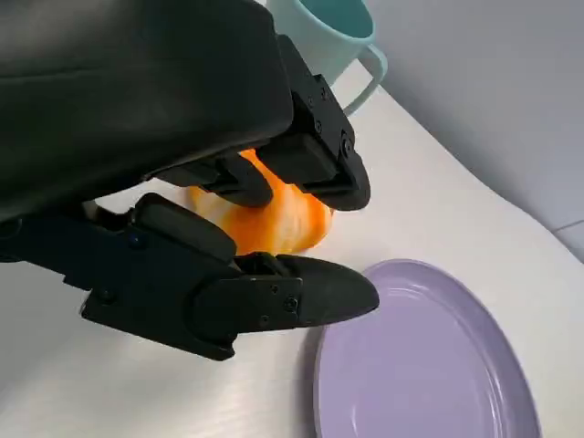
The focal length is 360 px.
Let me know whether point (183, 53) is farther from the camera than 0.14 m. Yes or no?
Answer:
no
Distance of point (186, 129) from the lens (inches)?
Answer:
2.5 in
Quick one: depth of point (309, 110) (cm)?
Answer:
11.3 cm
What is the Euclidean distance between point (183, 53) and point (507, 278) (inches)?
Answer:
16.6 in
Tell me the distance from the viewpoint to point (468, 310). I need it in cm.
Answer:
30.3 cm
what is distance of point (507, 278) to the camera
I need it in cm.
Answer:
38.9 cm
